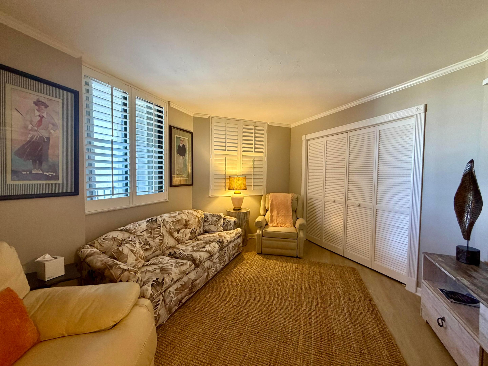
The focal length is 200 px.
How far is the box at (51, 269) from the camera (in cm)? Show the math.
Endpoints: (36, 267), (64, 267)
Physical size ≈ 21.8 cm
Apparent size = 64 - 36 = 28 px
Distance = focal length · physical size / apparent size = 200 · 21.8 / 28 = 155.7 cm
